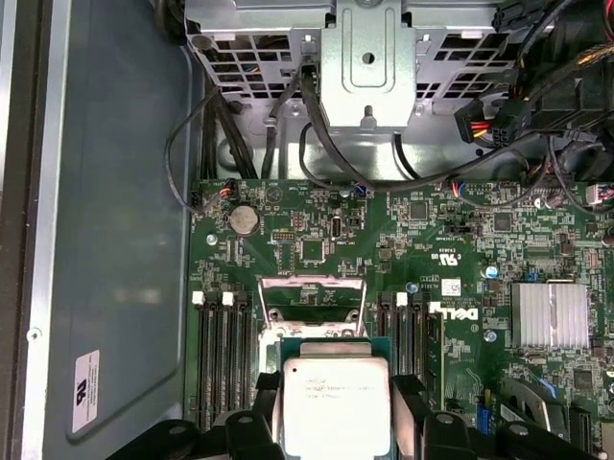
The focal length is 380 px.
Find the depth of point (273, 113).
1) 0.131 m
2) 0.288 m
2
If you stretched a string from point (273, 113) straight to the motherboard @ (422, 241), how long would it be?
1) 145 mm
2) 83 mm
1
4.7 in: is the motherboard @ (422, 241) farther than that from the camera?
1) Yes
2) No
1
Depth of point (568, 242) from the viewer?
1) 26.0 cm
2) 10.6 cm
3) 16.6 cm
1
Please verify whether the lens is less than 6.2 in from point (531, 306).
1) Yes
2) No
2
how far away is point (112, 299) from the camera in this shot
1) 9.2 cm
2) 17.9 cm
2
